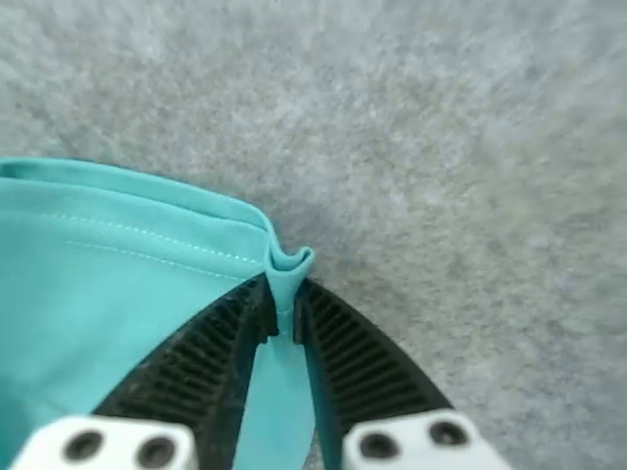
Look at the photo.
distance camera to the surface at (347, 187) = 125mm
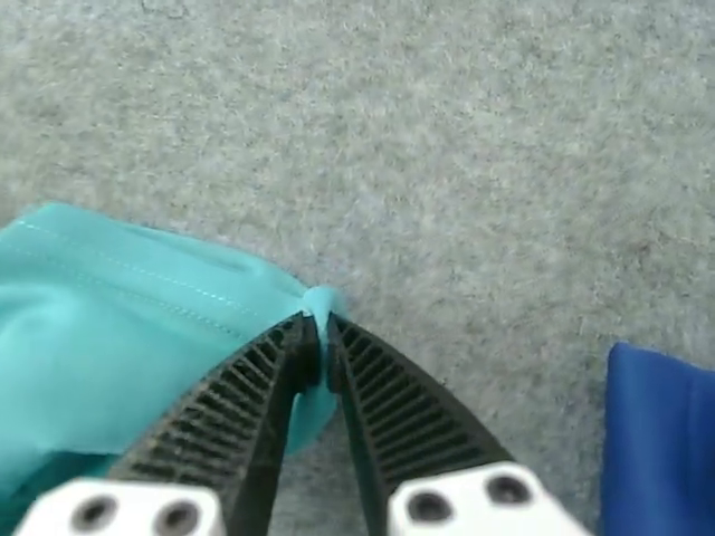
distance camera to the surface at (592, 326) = 151mm
